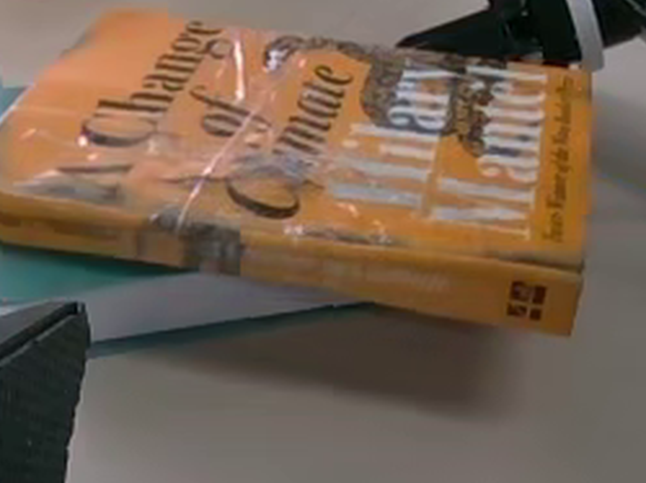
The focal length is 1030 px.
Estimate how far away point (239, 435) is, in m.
0.352
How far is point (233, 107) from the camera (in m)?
0.422
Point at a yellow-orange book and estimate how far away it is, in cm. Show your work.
Location: (417, 179)
Endpoints: (1, 121), (586, 205)
Size in the image = sqrt((586 - 1)^2 + (205 - 121)^2) = 591 px
Real size: about 22.9 cm
Depth = focal length * real size / size in the image = 1030 * 22.9 / 591 = 39.9 cm
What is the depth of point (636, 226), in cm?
46.9
